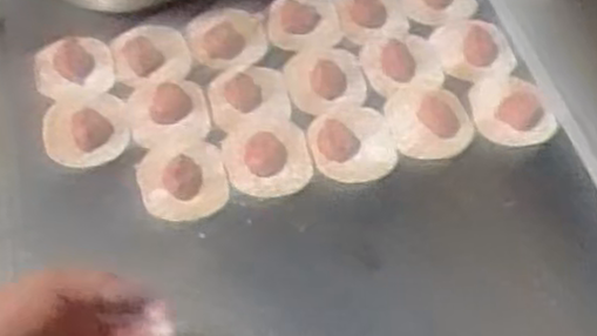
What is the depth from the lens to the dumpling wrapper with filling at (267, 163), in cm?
75.8
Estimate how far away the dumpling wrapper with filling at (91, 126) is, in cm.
77.0
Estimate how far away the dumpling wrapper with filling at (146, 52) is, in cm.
83.2
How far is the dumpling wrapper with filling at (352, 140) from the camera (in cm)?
77.5
